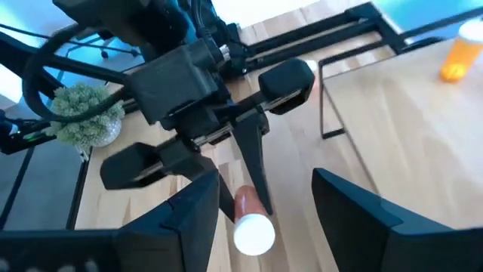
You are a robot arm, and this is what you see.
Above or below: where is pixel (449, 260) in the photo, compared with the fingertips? Below
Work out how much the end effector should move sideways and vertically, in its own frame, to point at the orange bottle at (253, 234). 0.6 cm to the left, then 5.5 cm down
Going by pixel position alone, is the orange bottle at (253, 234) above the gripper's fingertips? No
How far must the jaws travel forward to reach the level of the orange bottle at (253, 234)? Roughly 2.5 cm
